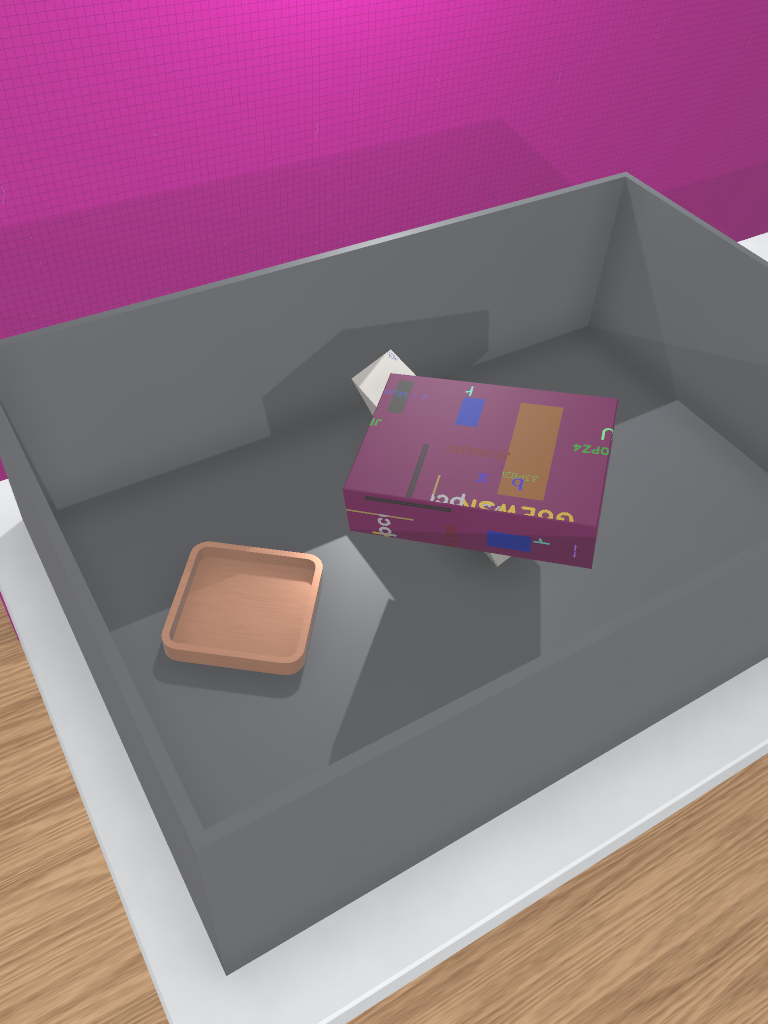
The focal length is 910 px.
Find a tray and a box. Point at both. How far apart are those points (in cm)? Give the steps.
Tray: at (244, 608), depth: about 68.1 cm
Box: at (484, 468), depth: about 59.7 cm
Gap across the image: about 19.9 cm
Depth gap = 68.1 - 59.7 = 8.4 cm
Distance = sqrt(gap across the image^2 + depth gap^2) = sqrt(19.9^2 + 8.4^2) = 21.6 cm
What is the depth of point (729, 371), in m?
0.814
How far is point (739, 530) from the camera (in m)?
0.766
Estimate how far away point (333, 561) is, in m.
0.721
